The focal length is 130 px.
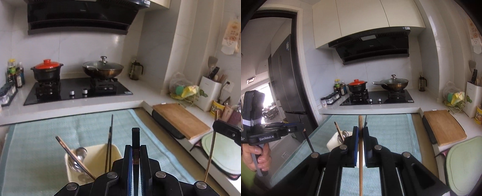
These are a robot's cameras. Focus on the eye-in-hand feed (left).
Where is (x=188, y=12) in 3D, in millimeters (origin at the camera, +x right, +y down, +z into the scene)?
(517, -720, 801)

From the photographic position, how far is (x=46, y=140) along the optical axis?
0.519m

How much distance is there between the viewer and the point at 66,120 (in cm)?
67.3

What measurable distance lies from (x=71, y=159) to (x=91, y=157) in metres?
0.068

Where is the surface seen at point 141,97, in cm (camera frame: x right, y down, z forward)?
(15.0, -0.5, 92.7)

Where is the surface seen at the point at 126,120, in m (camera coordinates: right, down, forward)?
(0.034, 0.128, 0.750)

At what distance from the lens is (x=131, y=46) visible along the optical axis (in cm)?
130.2

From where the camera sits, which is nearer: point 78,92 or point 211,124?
point 211,124

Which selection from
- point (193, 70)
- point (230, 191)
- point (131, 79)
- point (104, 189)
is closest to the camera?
point (104, 189)

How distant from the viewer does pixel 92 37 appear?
111.7 centimetres

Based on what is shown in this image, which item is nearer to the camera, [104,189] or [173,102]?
[104,189]

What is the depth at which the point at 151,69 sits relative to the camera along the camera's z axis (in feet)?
3.754

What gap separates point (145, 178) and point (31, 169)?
516 millimetres

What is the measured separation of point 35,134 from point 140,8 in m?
1.134

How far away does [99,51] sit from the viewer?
3.961 ft

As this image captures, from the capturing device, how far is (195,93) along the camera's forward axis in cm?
87.7

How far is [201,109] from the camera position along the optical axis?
0.890 meters

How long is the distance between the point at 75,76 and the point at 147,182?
4.049 feet

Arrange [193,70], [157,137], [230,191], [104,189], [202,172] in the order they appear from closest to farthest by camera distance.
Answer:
[104,189]
[230,191]
[202,172]
[157,137]
[193,70]

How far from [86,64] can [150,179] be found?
98.4 cm

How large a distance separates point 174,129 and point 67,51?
1.068m

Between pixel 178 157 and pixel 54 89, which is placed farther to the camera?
pixel 54 89

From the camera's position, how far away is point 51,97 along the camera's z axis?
0.781 meters
